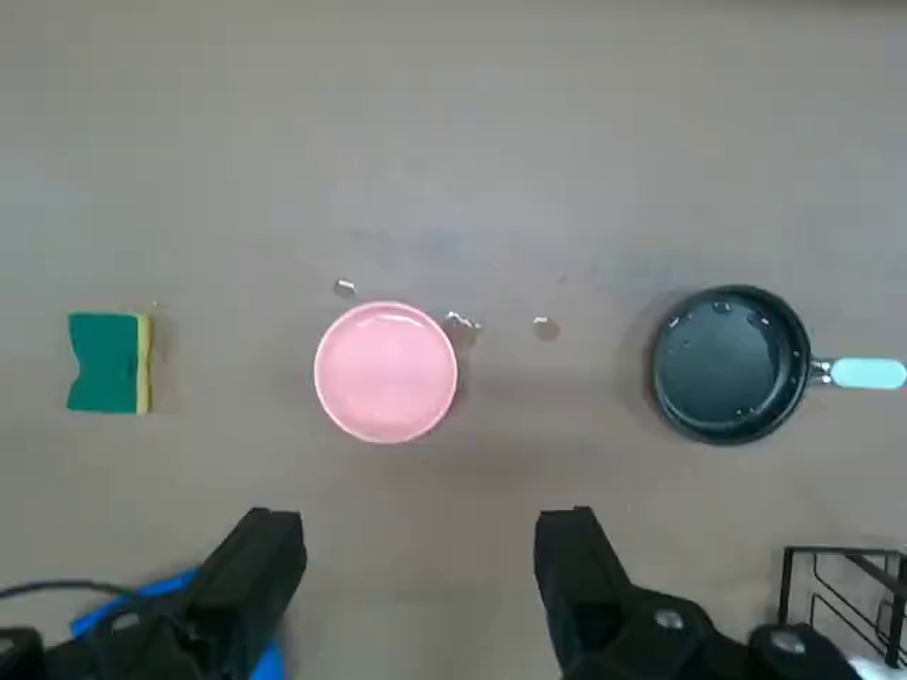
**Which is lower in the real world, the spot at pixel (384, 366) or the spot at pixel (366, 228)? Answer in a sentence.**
The spot at pixel (366, 228) is lower.

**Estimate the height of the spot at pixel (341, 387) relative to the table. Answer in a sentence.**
Its height is 3.0 centimetres.

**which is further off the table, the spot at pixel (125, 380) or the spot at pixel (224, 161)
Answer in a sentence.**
It's the spot at pixel (125, 380).

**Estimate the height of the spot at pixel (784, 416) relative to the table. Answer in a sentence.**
It's 2.7 centimetres up.

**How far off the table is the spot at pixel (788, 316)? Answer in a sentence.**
Its height is 2.0 centimetres.

